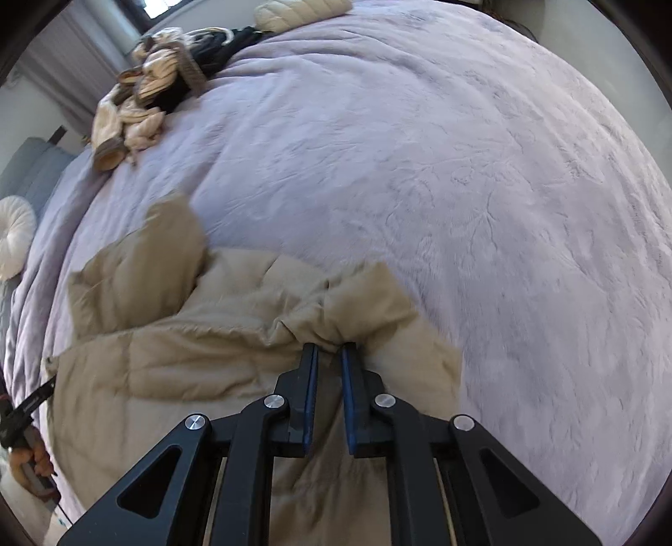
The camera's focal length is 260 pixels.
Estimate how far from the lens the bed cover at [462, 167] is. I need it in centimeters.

Roughly 18.8 cm from the viewpoint.

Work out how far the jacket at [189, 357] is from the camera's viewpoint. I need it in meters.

Close to 0.134 m.

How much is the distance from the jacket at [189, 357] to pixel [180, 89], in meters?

Roughly 0.672 m.

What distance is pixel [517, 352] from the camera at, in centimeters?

13.6 cm from the camera.

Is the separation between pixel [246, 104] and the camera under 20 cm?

no

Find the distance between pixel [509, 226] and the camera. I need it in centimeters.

The camera is 16.2 cm from pixel [509, 226].

